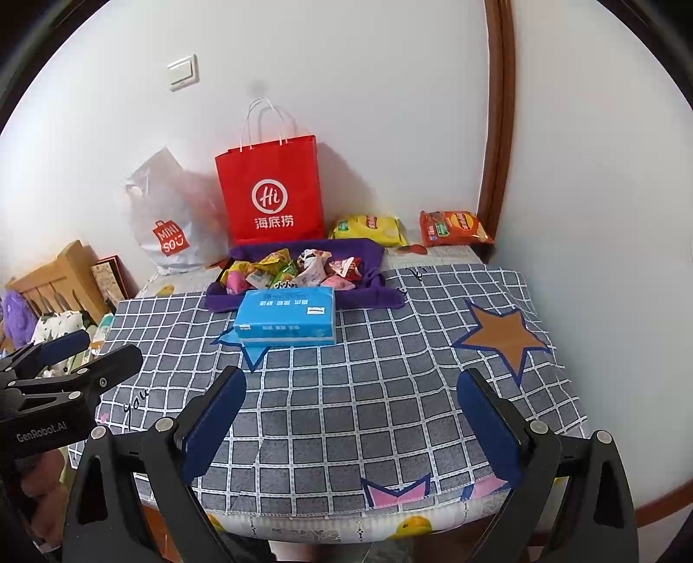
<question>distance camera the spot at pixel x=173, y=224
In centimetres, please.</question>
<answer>Around 51.8 cm</answer>
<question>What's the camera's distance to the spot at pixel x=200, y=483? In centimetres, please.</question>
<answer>Around 23.2 cm</answer>
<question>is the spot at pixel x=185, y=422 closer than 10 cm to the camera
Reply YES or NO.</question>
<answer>YES</answer>
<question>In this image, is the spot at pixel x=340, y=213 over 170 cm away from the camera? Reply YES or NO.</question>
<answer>NO</answer>
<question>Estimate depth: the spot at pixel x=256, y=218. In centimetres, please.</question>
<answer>Around 58.9 cm</answer>
